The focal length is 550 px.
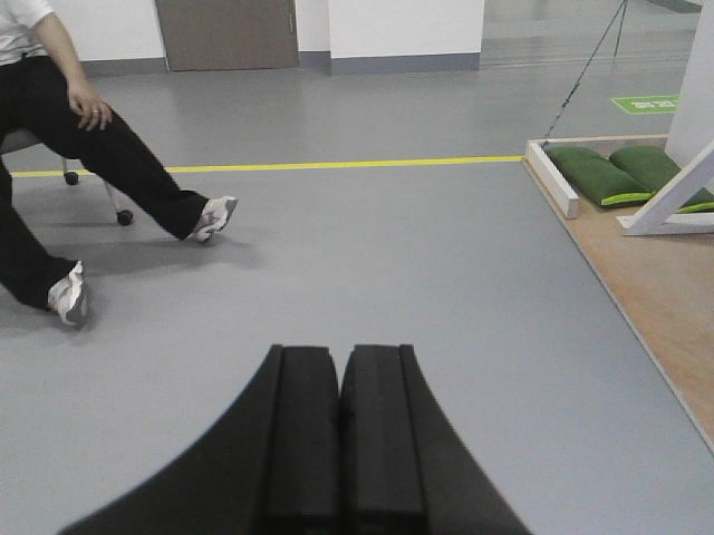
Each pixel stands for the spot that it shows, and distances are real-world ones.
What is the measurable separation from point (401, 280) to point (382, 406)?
156.5 cm

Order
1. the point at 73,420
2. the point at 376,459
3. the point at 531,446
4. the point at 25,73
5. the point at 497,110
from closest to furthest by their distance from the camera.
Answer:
1. the point at 376,459
2. the point at 531,446
3. the point at 73,420
4. the point at 25,73
5. the point at 497,110

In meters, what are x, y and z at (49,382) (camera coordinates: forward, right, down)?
(1.389, -0.737, 0.353)

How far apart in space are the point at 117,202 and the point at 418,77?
2.094 metres

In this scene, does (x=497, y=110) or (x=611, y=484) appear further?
(x=497, y=110)

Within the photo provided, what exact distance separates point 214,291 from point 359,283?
442mm

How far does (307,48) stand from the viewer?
381.0 cm

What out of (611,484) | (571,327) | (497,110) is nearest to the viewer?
(611,484)

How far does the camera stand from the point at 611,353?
4.461 feet

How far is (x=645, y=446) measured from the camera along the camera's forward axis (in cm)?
112.8

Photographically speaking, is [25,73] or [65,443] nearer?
[65,443]

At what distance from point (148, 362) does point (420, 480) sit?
4.777 ft

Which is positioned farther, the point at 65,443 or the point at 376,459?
the point at 65,443

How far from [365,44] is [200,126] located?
50.13 inches

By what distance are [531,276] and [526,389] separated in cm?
46.4

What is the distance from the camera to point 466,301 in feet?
5.127

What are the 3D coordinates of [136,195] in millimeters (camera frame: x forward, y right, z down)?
(1723, -645, -146)

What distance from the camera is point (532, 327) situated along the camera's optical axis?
145.8 cm

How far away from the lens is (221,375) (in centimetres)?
137.3

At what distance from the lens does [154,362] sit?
142.7 centimetres

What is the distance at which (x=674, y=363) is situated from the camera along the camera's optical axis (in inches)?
51.28

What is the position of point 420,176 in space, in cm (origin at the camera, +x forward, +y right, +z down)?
(227.9, 31.6, -27.3)

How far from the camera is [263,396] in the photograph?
0.113m
